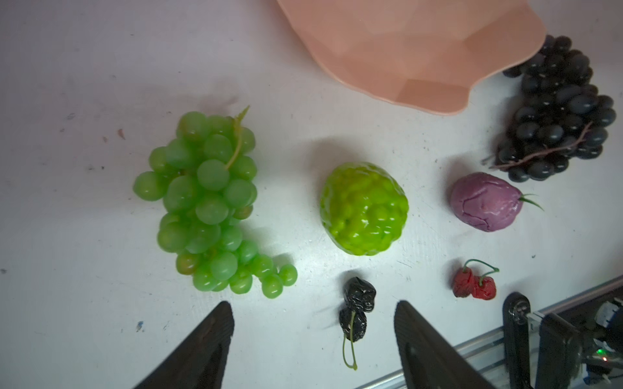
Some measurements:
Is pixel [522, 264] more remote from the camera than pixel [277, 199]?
Yes.

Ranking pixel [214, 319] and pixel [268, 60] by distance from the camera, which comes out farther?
Pixel [268, 60].

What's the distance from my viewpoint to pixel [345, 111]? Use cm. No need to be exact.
22 centimetres.

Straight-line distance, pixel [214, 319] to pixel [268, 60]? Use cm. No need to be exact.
19 centimetres.

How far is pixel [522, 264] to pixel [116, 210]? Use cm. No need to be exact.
46 centimetres.

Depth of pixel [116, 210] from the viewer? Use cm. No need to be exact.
18 centimetres.

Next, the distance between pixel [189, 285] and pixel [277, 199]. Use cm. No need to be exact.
11 centimetres.

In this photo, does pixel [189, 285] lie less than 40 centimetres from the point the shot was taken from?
Yes.

